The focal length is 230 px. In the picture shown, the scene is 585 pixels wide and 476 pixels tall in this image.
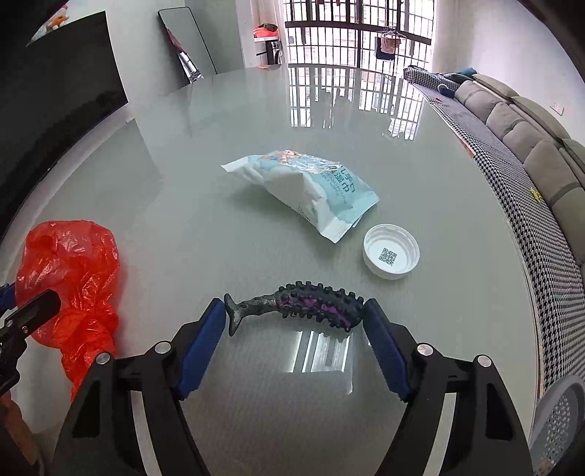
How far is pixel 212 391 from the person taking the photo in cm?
9.8

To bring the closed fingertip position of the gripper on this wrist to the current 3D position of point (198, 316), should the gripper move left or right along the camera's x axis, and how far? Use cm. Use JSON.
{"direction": "left", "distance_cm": 6.0}

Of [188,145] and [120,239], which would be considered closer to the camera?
[120,239]

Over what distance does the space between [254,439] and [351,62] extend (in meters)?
3.92

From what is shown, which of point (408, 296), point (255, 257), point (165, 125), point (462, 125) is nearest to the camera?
point (408, 296)

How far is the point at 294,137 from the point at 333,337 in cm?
22.3

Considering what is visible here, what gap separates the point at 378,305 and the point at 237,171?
5.07 inches

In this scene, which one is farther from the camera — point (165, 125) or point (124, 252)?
point (165, 125)

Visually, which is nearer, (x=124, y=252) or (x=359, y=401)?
(x=359, y=401)

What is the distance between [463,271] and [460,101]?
2579mm

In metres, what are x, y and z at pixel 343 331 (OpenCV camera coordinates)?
(0.027, 0.045, 0.116)

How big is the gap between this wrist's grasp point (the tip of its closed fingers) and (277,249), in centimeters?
4.4

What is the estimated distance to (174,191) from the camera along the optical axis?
19.9 centimetres

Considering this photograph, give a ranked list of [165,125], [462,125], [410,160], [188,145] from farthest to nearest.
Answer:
[462,125]
[165,125]
[188,145]
[410,160]

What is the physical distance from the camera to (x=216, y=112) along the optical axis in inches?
13.08

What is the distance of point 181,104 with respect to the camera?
427 millimetres

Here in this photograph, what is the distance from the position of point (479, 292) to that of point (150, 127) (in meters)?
0.57

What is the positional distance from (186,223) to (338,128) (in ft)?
0.70

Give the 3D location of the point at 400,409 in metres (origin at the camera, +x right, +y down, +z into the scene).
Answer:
(0.056, 0.085, 0.087)

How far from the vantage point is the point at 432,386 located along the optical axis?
5.2cm

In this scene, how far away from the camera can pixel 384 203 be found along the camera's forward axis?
0.17m

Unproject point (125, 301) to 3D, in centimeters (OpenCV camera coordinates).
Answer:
(-12.7, 3.9, 13.1)

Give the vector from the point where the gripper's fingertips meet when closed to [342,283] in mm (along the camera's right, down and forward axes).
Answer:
(28, -16, 3)

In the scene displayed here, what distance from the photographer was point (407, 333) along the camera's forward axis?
0.266 ft

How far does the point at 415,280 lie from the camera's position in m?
0.13

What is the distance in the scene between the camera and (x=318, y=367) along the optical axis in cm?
10.6

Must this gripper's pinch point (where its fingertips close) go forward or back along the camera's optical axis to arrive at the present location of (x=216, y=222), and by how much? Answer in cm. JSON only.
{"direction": "forward", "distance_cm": 4.0}
